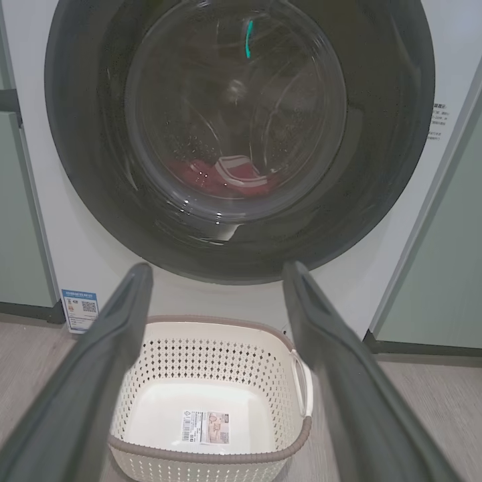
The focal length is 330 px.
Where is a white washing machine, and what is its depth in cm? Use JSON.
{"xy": [244, 136], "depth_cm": 56.3}
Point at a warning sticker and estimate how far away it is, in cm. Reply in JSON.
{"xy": [205, 429], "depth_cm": 59.2}
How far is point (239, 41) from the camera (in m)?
0.44
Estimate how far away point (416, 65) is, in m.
0.38
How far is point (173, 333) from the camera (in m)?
0.62
